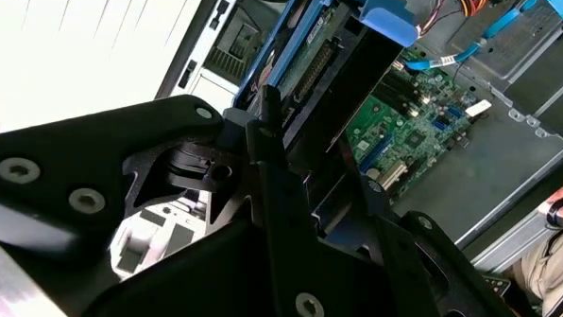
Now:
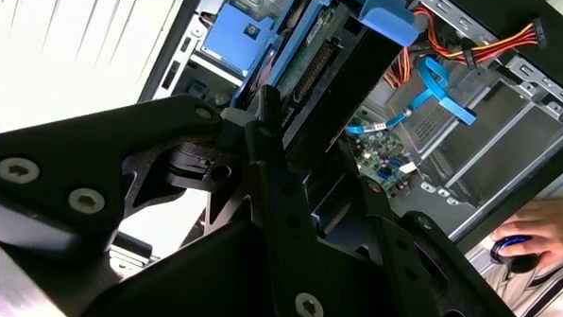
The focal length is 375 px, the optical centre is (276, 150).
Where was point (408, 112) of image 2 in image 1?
[483, 41]
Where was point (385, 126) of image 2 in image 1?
[454, 60]
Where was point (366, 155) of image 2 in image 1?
[425, 100]
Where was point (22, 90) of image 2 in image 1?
[49, 30]
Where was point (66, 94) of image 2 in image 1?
[98, 34]
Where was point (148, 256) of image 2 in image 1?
[195, 201]
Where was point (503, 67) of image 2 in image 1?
out of view
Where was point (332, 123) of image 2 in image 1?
moved
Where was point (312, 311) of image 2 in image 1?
on the gripper
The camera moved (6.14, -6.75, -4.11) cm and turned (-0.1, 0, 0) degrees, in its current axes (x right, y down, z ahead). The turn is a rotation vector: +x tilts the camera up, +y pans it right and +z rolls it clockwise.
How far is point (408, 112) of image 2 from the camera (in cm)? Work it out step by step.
In image 1: (483, 41)
Lens distortion: small
With the camera's turn undone = (483, 41) rotated by (0.1, 0, 0) degrees = (483, 40)
Parallax in x = 483 − 408 = 75 px
Pixels from centre = 483 − 276 = 207 px
Depth = (focal length × move right − pixels from centre × move ahead) / parallax = (375 × 6.14 − 207 × (-4.11)) / 75 = (2302.5 − (-850.77)) / 75 = 3153.27 / 75 = 42.0 cm
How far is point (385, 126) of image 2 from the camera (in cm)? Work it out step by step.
In image 1: (454, 60)
Lens distortion: small
With the camera's turn undone = (454, 60) rotated by (0.1, 0, 0) degrees = (454, 59)
Parallax in x = 454 − 385 = 69 px
Pixels from centre = 454 − 276 = 178 px
Depth = (focal length × move right − pixels from centre × move ahead) / parallax = (375 × 6.14 − 178 × (-4.11)) / 69 = (2302.5 − (-731.58)) / 69 = 3034.08 / 69 = 44.0 cm
